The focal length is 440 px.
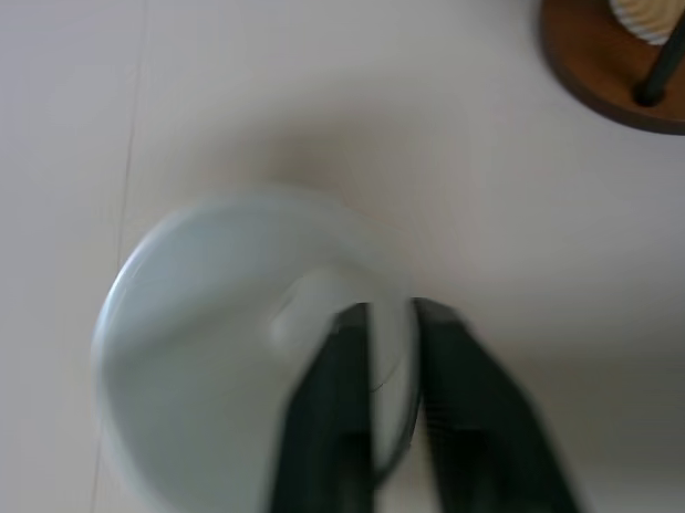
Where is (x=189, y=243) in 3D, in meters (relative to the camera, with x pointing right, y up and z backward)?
(-0.037, 0.003, -0.104)

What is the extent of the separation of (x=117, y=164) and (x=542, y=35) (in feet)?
0.671

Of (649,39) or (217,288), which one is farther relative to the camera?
(649,39)

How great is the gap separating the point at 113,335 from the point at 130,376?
0.011 metres

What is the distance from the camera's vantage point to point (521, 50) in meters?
0.170

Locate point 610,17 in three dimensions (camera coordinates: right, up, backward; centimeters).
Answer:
(10.0, 9.0, -16.3)

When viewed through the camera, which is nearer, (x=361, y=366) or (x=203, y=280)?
(x=361, y=366)

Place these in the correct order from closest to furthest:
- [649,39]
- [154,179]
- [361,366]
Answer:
[361,366] → [649,39] → [154,179]

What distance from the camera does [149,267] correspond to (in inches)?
4.01

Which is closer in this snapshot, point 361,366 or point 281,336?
point 361,366

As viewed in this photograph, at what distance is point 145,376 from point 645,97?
18.2 centimetres

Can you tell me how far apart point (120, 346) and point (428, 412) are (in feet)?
0.240

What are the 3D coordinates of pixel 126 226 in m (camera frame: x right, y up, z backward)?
(-0.108, 0.015, -0.217)

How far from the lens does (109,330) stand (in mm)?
100

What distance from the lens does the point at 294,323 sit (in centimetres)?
13.6

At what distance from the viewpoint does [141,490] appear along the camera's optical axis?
0.089 meters

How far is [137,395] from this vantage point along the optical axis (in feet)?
0.336

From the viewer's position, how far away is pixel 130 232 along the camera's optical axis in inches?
8.49

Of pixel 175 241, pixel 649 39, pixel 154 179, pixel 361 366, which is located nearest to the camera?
pixel 361 366

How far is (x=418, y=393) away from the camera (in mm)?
80

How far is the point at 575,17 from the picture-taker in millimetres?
165

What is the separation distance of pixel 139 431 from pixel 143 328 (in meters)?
0.024

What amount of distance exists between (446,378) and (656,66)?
14.1cm
